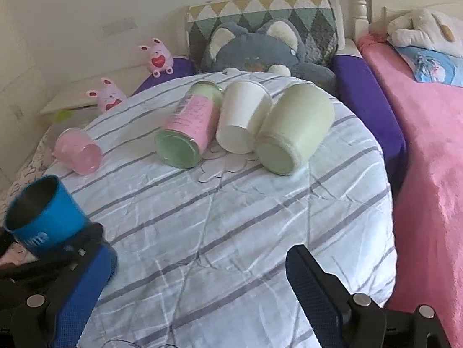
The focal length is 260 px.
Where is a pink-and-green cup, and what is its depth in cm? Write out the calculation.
Pixel: (189, 127)
Endpoints: (173, 114), (213, 136)
Apparent size = √((213 − 173)² + (136 − 114)²) = 46 px
Physical size ≈ 5.9 cm
Distance from the camera = focal length × physical size ÷ apparent size = 260 × 5.9 ÷ 46 = 33.3 cm
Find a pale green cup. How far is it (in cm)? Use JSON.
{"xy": [294, 127], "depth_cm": 26.1}
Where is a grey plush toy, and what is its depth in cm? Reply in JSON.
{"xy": [256, 52], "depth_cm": 85.9}
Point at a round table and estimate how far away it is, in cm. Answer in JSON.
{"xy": [202, 228], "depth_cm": 26.9}
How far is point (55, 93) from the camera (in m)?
1.852
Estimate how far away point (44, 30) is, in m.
1.402
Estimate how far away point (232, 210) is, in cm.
27.5
